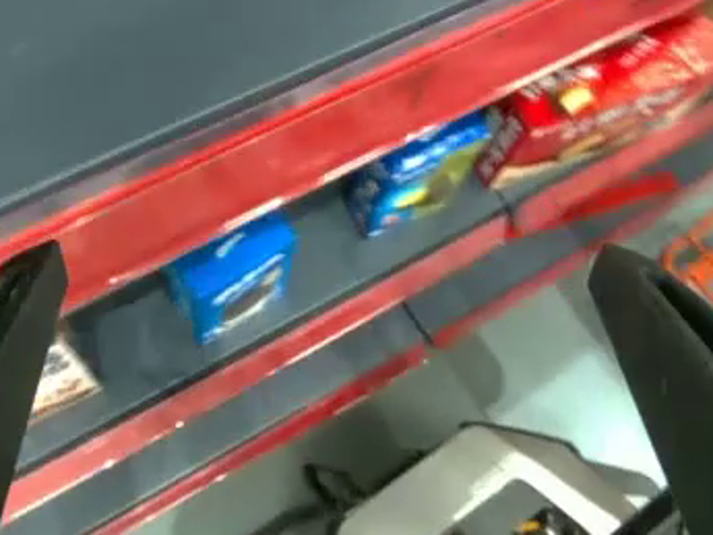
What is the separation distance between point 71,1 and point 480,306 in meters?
0.923

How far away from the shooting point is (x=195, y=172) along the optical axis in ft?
0.780

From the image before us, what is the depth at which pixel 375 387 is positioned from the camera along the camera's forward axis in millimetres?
1032

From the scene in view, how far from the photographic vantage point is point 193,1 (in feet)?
0.831

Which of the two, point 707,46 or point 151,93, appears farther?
point 707,46

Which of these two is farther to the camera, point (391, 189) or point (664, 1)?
point (391, 189)

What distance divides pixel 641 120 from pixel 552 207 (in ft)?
0.393

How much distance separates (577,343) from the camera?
47.78 inches

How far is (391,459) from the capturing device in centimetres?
106.4

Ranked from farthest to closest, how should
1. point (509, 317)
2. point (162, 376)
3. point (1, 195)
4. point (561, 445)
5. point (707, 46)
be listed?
1. point (509, 317)
2. point (561, 445)
3. point (707, 46)
4. point (162, 376)
5. point (1, 195)

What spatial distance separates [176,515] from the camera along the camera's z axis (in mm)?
958

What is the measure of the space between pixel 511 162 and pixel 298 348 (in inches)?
10.62

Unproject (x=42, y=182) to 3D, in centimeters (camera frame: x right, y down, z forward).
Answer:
(-10.5, -2.9, 21.6)

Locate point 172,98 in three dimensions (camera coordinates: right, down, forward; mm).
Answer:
(-65, -60, 237)

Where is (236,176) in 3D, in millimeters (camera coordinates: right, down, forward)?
(-45, -34, 251)

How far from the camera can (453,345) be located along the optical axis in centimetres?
114.8

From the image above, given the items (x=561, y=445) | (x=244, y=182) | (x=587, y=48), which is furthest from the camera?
(x=561, y=445)

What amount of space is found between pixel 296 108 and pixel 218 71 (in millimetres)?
31

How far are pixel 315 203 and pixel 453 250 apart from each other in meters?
0.152

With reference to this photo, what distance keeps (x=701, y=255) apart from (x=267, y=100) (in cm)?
121.0

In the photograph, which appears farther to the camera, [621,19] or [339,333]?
[339,333]

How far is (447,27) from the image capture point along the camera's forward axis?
274 mm

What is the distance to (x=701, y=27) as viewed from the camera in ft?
2.292
